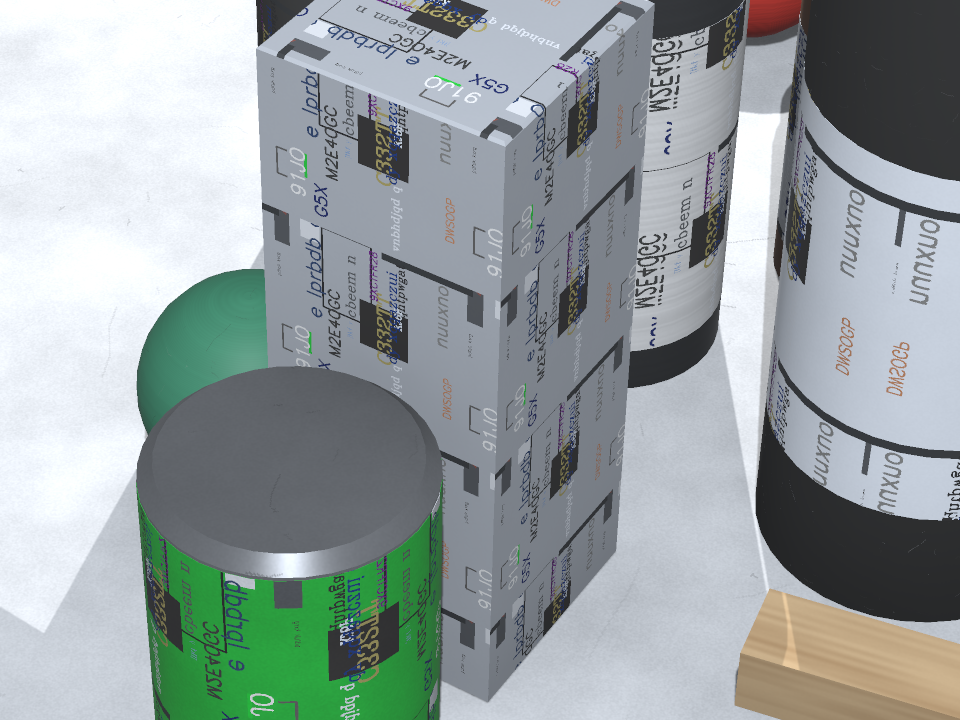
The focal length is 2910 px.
The z-distance from the camera to the box near (470, 269) is 69.5 centimetres.
The z-distance from the camera to point (165, 536) is 68.6 centimetres.
The z-distance from the camera to point (869, 592) is 81.2 centimetres.
The z-distance from the camera to point (918, 428) is 76.9 centimetres.
The z-distance from the camera to point (133, 563) is 82.7 centimetres.
The z-distance from the camera to point (873, 285) is 74.6 centimetres.
Point (759, 262) is at a depth of 93.4 centimetres.
